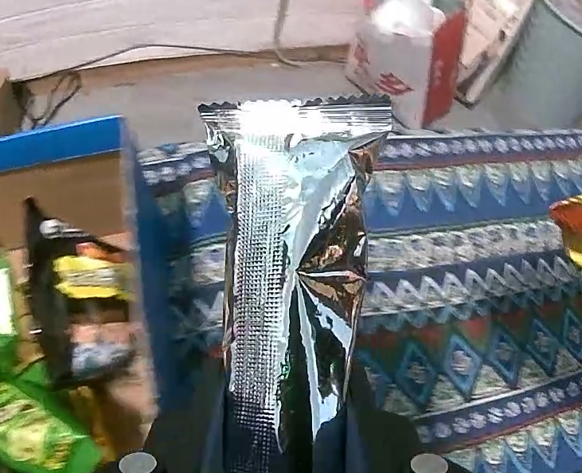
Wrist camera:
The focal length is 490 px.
[INFO] lens-to-point at (455, 366) distance: 307mm
[INFO] farther item, the point at (43, 321) vs the point at (482, 322): the point at (482, 322)
[INFO] the point at (482, 322)–the point at (435, 347) distance: 44mm
[INFO] depth reading for the point at (123, 407): 269mm
[INFO] foreground pick, the point at (212, 52) vs the point at (460, 142): the point at (460, 142)
[INFO] the point at (435, 347) camera depth: 312mm
